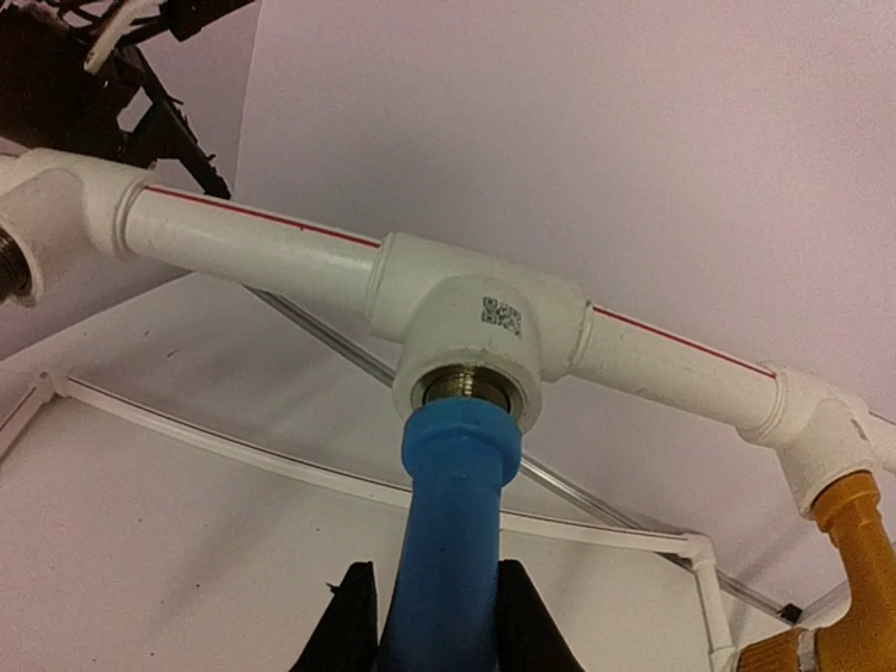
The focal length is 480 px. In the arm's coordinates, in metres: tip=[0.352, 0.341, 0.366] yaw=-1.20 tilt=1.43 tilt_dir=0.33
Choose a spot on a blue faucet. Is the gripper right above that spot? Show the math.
Blue faucet: at (455, 534)
Going straight down, the gripper lands at: (448, 578)
Error right in the picture ≈ -0.004 m
Error up in the picture ≈ 0.000 m
Picture right, in the arm's axes = (cos(yaw), sin(yaw)) = (cos(-1.20), sin(-1.20)) = (0.362, -0.932)
Picture up, in the arm's axes = (-sin(yaw), cos(yaw)) = (0.932, 0.362)
Move = error right × picture right + error up × picture up = -0.004 × (0.362, -0.932) + 0.000 × (0.932, 0.362) = (-0.001, 0.004) m
Goal = tip + move = (0.352, 0.341) + (-0.001, 0.004) = (0.351, 0.345) m
Length of the move = √((-0.001)² + 0.004²) = 0.004 m
Lined up (within 0.02 m)? 0.004 < 0.02, so yes
